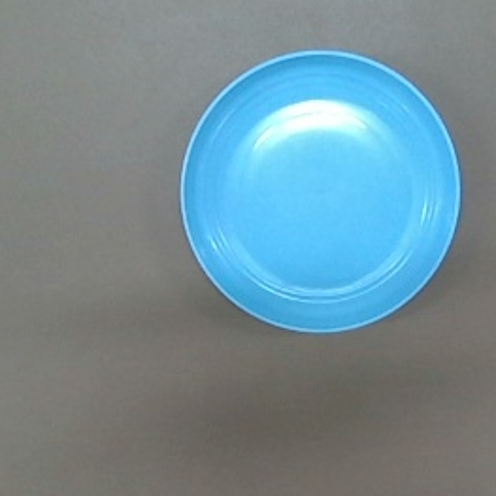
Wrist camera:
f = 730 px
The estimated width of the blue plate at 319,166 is 19.7 centimeters.
